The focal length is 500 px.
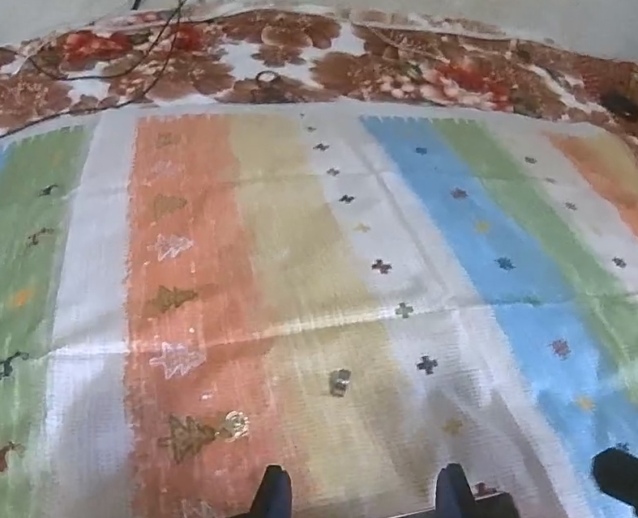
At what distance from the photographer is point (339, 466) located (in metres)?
0.317

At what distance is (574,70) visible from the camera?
99.2cm

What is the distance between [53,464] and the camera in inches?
11.27

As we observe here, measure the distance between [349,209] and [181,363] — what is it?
257 mm

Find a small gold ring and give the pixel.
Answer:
(237,423)

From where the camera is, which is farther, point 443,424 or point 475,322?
point 475,322

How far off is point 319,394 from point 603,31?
119.8 cm

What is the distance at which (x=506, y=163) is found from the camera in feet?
2.278

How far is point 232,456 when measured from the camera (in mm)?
314

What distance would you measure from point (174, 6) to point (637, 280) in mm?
931

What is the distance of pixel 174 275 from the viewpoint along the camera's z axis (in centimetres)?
43.7

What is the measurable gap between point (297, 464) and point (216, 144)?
43.1cm

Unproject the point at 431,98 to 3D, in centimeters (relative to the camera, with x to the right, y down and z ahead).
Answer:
(18.9, -28.9, 83.2)

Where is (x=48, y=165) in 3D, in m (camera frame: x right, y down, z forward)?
(-0.339, -0.132, 0.558)

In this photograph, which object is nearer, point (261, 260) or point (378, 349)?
point (378, 349)

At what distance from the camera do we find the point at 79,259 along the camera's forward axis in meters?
0.438

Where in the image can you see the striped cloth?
[273,248]

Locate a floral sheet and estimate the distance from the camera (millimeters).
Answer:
(354, 61), 854 millimeters

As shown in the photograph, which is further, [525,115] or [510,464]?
[525,115]

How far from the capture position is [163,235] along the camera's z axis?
0.475 metres
